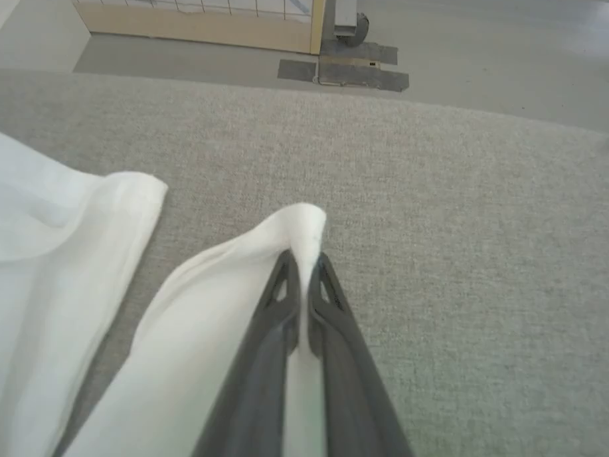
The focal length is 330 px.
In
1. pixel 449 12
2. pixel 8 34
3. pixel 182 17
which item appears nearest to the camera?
pixel 8 34

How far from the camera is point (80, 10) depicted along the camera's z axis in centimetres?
59.6

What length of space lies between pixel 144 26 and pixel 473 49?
0.664 meters

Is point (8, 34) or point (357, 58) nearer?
point (8, 34)

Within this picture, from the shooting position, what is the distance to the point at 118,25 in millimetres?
622

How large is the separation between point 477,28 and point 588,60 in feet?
0.787

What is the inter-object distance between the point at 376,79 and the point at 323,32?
13.7 cm

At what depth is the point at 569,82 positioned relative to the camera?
655 mm

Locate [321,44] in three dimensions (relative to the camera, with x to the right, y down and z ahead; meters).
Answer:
(0.033, -0.363, 0.642)

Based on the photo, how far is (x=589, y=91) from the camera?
64.9cm

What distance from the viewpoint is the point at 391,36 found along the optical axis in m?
0.674

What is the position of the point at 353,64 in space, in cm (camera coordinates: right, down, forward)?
(9.5, -31.9, 63.8)

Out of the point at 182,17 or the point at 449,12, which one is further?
the point at 449,12

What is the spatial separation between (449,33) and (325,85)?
309 mm

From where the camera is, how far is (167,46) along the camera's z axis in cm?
64.0

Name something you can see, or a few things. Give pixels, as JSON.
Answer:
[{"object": "grey woven-fabric table", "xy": [497, 256]}, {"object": "white thin cotton T-shirt", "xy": [197, 336]}]

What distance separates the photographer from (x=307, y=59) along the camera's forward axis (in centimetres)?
63.9

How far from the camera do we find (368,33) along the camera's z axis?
2.216ft
